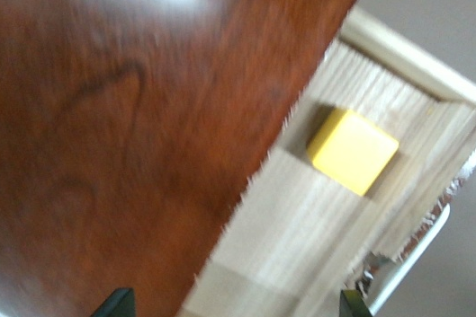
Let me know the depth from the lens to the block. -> 26.1 cm.
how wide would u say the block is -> 6.1 cm.
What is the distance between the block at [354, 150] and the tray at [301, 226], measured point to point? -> 10.2 cm.
